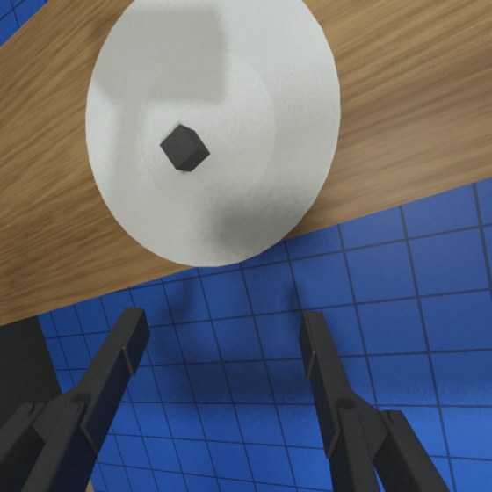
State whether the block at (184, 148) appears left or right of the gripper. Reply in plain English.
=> To grasp the block at (184, 148), the jaws have to slide left.
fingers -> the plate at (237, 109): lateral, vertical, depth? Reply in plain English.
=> The gripper-frame move from the fingertips to the plate at (237, 109) is 0.003 m right, 0.085 m up and 0.158 m forward.
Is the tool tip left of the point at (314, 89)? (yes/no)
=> Yes
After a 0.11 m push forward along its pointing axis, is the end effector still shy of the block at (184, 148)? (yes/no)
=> Yes
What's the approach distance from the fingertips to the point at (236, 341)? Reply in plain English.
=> The forward distance from the fingertips along the gripper's pointing direction to the point at (236, 341) is 0.087 m.
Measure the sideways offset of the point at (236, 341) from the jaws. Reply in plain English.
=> Relative to the jaws, the side-to-side position of the point at (236, 341) is 0.001 m right.
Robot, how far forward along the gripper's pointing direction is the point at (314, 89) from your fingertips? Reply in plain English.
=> In the pointing direction, the distance still to close between the jaws and the point at (314, 89) is 0.131 m.
